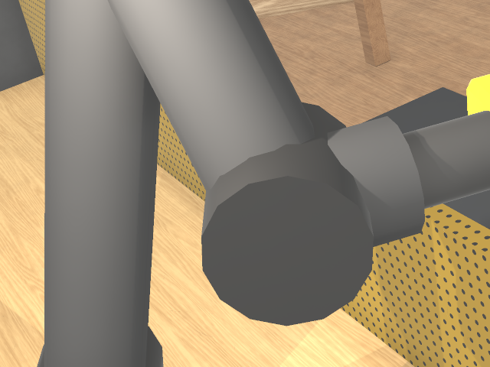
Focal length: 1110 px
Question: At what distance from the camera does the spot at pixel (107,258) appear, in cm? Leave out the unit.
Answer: 70.4

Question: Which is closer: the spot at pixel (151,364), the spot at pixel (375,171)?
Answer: spot at pixel (375,171)

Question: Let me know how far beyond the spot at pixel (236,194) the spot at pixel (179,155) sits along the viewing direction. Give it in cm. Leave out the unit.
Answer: 73.8

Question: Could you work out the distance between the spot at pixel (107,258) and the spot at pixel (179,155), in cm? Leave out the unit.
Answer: 61.1

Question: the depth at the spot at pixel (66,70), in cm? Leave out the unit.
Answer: 64.9

